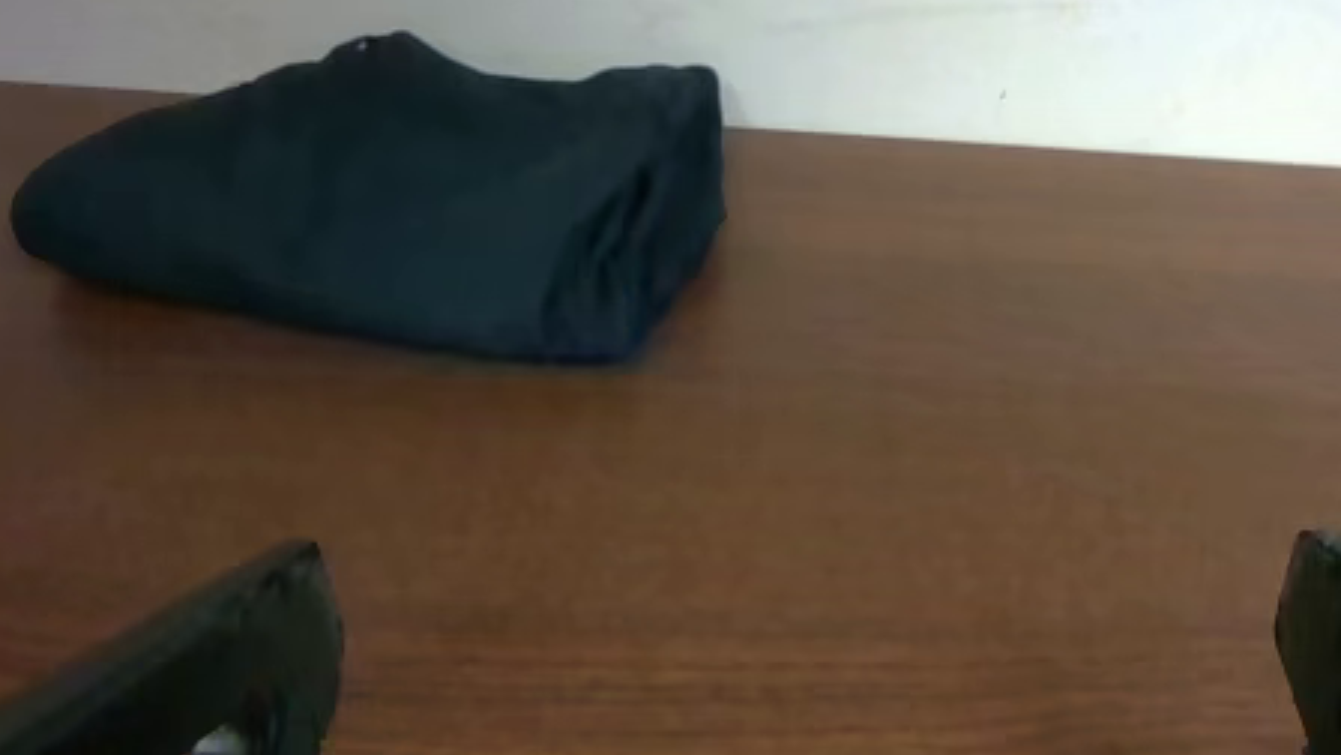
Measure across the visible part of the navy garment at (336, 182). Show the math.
Real span ≈ 28.3 cm
Edge pixels: (64, 152), (715, 225)
Span in pixels = √((715 - 64)² + (225 - 152)²) = 655 px
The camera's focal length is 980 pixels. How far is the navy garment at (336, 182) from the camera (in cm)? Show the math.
Distance from the camera = focal length · real span / span in pixels = 980 · 28.3 / 655 = 42.3 cm
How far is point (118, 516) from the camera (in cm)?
31.4
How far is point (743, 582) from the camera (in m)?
0.309
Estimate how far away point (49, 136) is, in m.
0.551
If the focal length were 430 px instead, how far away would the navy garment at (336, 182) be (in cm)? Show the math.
Distance from the camera = focal length · real span / span in pixels = 430 · 28.3 / 655 = 18.6 cm
